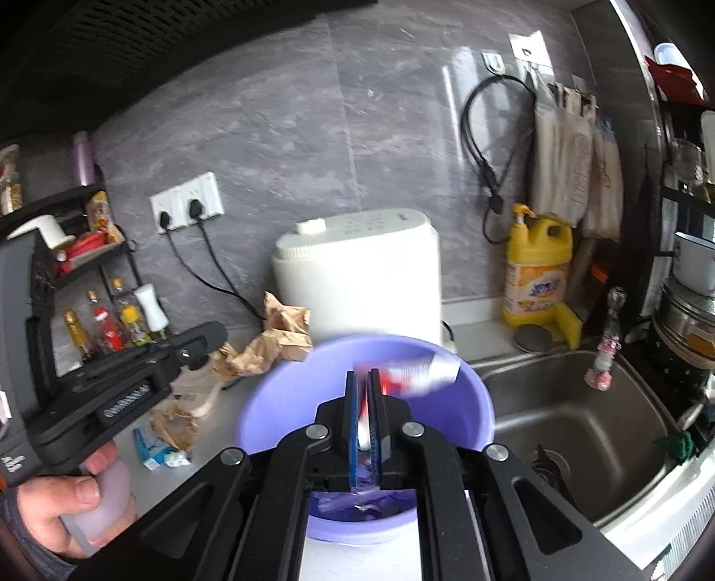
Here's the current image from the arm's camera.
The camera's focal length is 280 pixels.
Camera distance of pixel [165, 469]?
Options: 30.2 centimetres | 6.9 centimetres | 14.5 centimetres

30.2 centimetres

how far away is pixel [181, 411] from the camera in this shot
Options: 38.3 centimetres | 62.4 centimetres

38.3 centimetres

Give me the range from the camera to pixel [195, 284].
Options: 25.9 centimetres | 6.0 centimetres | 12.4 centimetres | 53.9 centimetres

53.9 centimetres

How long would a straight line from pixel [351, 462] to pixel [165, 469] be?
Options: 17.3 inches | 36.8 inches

17.3 inches

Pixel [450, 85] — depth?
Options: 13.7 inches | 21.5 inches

13.7 inches

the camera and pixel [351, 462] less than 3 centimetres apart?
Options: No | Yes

No

